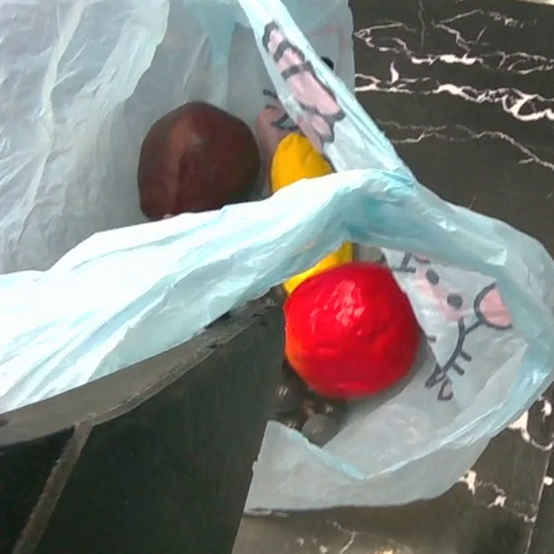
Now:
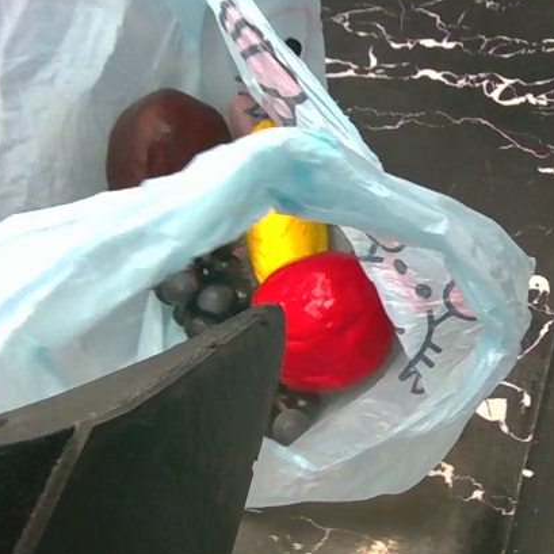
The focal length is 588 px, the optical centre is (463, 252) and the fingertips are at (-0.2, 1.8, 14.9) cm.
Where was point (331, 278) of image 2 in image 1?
[361, 287]
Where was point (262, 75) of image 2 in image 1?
[301, 93]
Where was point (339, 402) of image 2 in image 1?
[365, 408]
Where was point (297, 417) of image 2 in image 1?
[325, 423]
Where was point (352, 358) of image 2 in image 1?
[381, 365]
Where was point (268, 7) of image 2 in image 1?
[307, 29]
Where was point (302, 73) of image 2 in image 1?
[342, 93]
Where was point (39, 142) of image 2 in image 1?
[77, 153]
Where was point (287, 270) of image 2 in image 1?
[318, 279]
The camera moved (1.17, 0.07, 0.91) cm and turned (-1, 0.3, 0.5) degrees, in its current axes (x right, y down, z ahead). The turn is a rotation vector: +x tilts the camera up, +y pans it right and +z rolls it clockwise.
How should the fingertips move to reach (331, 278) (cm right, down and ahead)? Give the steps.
Same point in image 1: (361, 287)
Lens distortion: small
With the camera's turn undone = (361, 287) rotated by (1, -0.3, -0.5) degrees = (358, 278)
Disparity in x = 358 − 331 = 27 px
Pixels from centre = 358 − 463 = -105 px
Depth = (focal length × move right − pixels from centre × move ahead) / disparity = (588 × 1.17 − (-105) × 0.91) / 27 = (687.96 − (-95.55)) / 27 = 783.51 / 27 = 29.0 cm
Right of the camera = (x − centre x) × depth / focal length = (331 − 463) × 29.0 / 588 = -6.5 cm
Down from the camera = (y − centre y) × depth / focal length = (278 − 252) × 29.0 / 588 = 1.3 cm
Offset = (right, down, depth) − fingertips = (-6.5, 1.3, 29.0) − (-0.2, 1.8, 14.9) = (-6.3, -0.5, 14.1) cm
Between the fingers? no
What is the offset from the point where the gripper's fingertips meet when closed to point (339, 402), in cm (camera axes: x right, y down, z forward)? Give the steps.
Same point in image 1: (365, 408)
Lens distortion: small
With the camera's turn undone = (365, 408) rotated by (1, -0.3, -0.5) degrees = (364, 398)
Disparity in x = 364 − 339 = 25 px
Pixels from centre = 364 − 463 = -99 px
Depth = (focal length × move right − pixels from centre × move ahead) / disparity = (588 × 1.17 − (-99) × 0.91) / 25 = (687.96 − (-90.09)) / 25 = 778.05 / 25 = 31.1 cm
Right of the camera = (x − centre x) × depth / focal length = (339 − 463) × 31.1 / 588 = -6.6 cm
Down from the camera = (y − centre y) × depth / focal length = (402 − 252) × 31.1 / 588 = 7.9 cm
Offset = (right, down, depth) − fingertips = (-6.6, 7.9, 31.1) − (-0.2, 1.8, 14.9) = (-6.4, 6.1, 16.2) cm
Between the fingers? no
